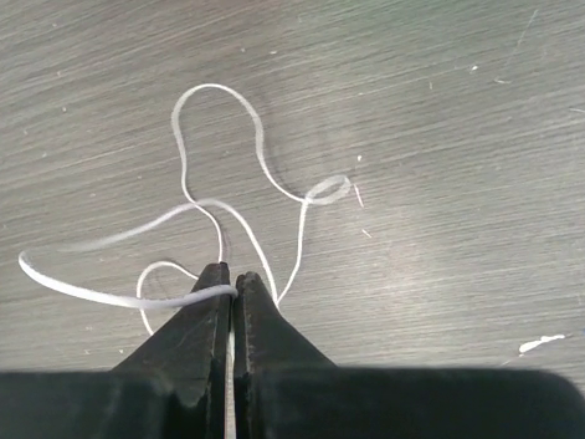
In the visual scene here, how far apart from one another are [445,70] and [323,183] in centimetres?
10.4

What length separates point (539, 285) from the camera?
1.160 feet

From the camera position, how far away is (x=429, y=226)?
1.186 feet

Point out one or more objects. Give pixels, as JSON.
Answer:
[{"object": "thin white cable", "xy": [221, 151]}]

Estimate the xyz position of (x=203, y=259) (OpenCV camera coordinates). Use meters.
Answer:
(-0.068, 0.030, 0.404)

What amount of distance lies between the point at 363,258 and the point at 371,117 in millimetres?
95

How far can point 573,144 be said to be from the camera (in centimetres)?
33.4

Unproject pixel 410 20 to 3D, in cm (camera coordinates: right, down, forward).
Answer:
(7.3, -12.3, 34.0)

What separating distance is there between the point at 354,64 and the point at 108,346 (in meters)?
0.297

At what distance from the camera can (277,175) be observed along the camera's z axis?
0.378 m

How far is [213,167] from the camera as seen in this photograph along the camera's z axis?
388 mm

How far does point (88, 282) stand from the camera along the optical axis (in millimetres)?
432

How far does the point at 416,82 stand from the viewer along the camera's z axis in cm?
34.6

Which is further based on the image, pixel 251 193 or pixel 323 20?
pixel 251 193

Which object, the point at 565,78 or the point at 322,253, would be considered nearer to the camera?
the point at 565,78

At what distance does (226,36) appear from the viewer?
36.7 cm

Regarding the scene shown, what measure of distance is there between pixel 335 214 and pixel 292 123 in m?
0.069

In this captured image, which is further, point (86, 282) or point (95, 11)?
point (86, 282)
